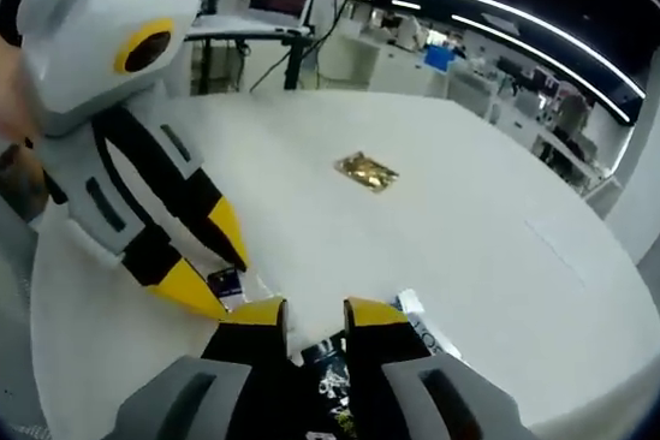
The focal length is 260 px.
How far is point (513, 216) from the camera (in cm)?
30.3
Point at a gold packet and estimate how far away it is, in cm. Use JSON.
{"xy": [357, 167], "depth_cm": 31.2}
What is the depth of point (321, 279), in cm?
17.7
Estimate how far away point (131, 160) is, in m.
0.113
